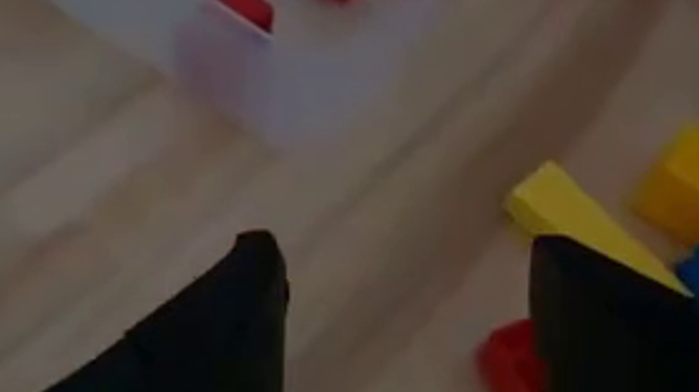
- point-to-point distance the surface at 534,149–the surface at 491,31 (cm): 6.5
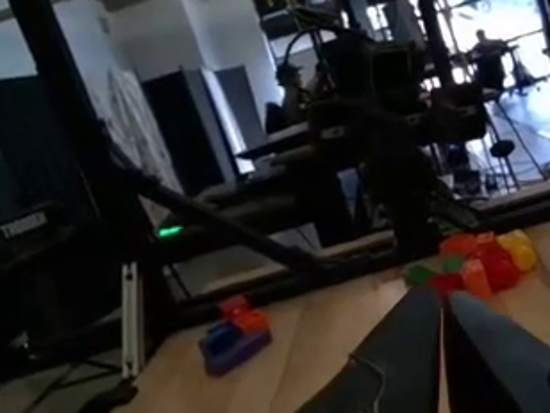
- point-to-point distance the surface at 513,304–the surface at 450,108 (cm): 21.1
